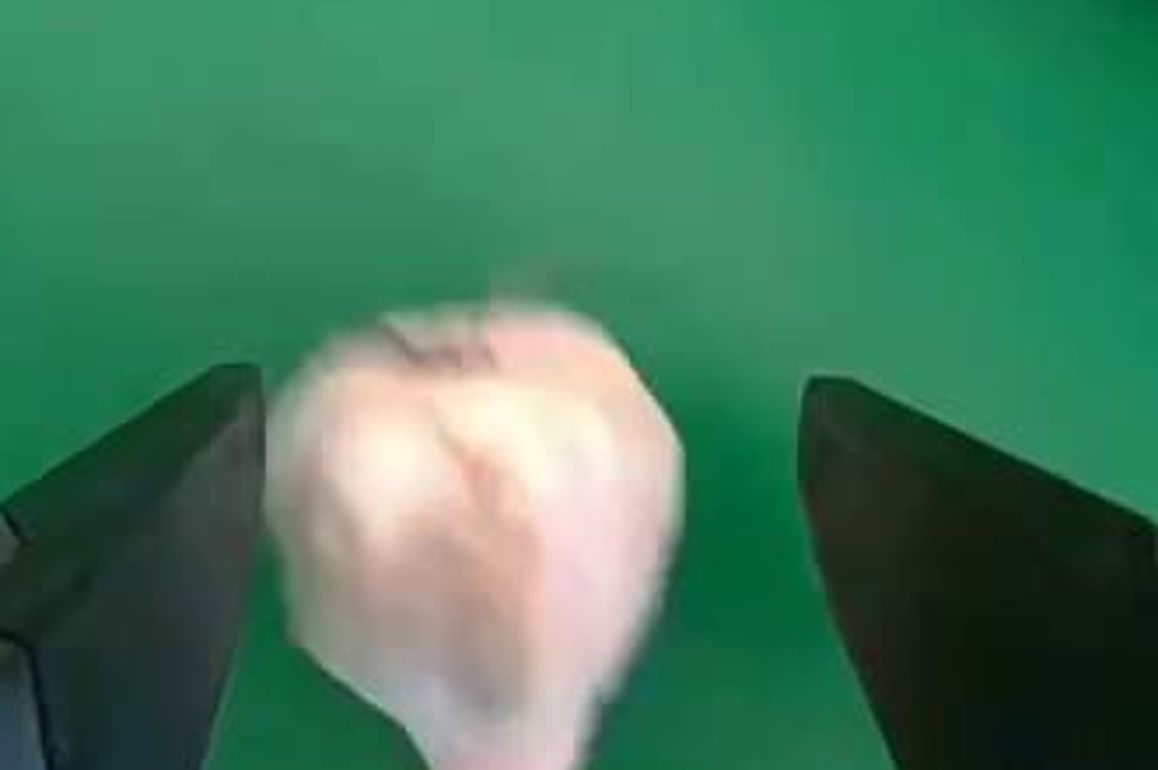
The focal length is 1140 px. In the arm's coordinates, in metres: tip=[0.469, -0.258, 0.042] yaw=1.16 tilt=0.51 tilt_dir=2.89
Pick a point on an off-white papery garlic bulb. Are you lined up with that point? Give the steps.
Off-white papery garlic bulb: pixel (477, 453)
Spot straight below the gripper: (546, 413)
Error right in the image ≈ -0.008 m
Error up in the image ≈ -0.005 m
Image right, in the arm's axes = (cos(yaw), sin(yaw)) = (cos(1.16), sin(1.16)) = (0.399, 0.917)
Image up, in the arm's axes = (-sin(yaw), cos(yaw)) = (-0.917, 0.399)
Move = error right × image right + error up × image up = -0.008 × (0.399, 0.917) + (-0.005) × (-0.917, 0.399) = (0.001, -0.009) m
Target = tip + move = (0.469, -0.258) + (0.001, -0.009) = (0.470, -0.267) m
Length of the move = √(0.001² + (-0.009)²) = 0.009 m
Lined up (within 0.02 m)? 0.009 < 0.02, so yes
